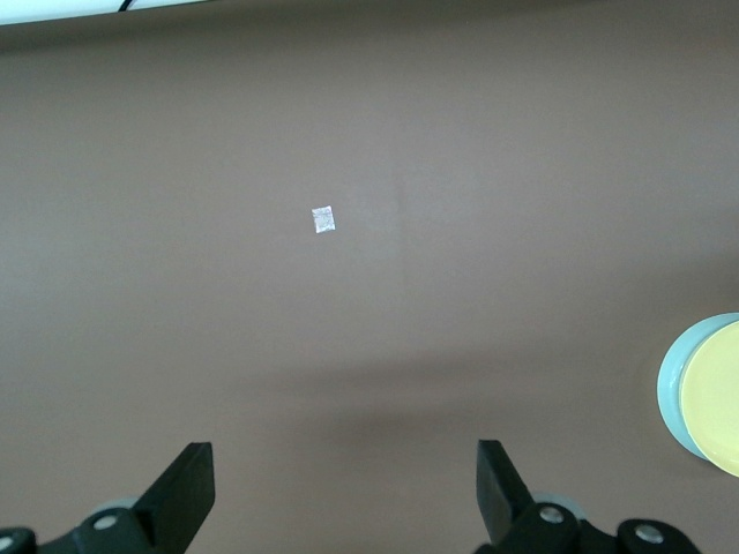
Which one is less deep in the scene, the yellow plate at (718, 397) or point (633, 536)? Point (633, 536)
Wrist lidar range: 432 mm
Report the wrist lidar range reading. 432 mm
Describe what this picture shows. A plain greyish-brown surface with a small whitish square near the middle, round pale yellow and light blue dishware partly in view at the right edge, and two black gripper fingers at the bottom.
